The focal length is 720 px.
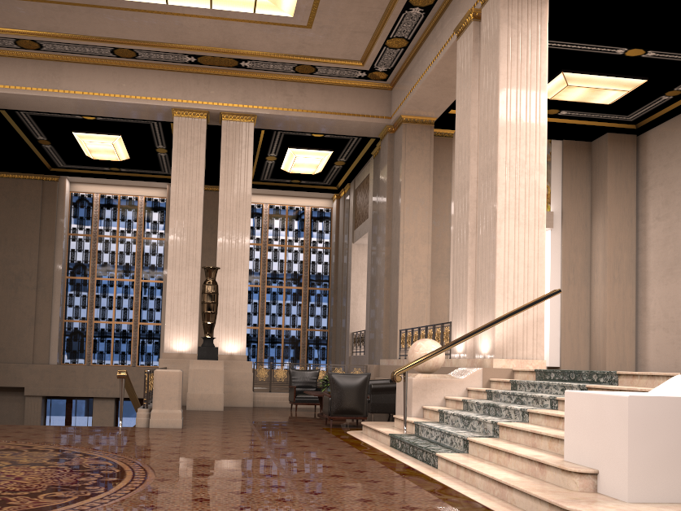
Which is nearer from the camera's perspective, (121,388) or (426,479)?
(426,479)

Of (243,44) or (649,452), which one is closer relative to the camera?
(649,452)

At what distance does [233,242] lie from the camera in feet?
50.9

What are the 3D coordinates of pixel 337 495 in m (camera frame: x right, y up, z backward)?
(-0.02, -1.74, -5.06)

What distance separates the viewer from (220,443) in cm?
812

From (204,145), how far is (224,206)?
1.39m

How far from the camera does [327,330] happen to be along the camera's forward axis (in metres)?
23.0

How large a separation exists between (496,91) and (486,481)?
6.17 meters

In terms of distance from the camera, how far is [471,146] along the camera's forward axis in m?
11.0

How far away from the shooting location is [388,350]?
51.8 ft

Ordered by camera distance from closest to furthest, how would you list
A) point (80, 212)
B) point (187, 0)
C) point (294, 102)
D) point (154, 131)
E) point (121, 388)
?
point (121, 388) < point (187, 0) < point (294, 102) < point (154, 131) < point (80, 212)

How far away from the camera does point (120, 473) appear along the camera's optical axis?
19.0 feet

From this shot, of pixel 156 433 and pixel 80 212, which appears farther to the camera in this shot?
pixel 80 212

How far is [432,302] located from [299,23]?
6488 millimetres

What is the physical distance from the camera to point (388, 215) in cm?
1624

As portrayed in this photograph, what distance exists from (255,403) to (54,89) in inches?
308

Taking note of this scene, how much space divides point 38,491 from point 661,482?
13.6 ft

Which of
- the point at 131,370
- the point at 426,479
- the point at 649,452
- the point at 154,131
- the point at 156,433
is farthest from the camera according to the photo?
the point at 131,370

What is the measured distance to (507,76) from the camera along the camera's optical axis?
10.1 metres

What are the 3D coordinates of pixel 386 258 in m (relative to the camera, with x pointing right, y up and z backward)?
(1.03, -0.07, -16.09)

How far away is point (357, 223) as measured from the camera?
20616mm

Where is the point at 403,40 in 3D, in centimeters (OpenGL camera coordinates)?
(120, 412, -1432)

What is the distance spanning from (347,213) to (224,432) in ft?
42.8
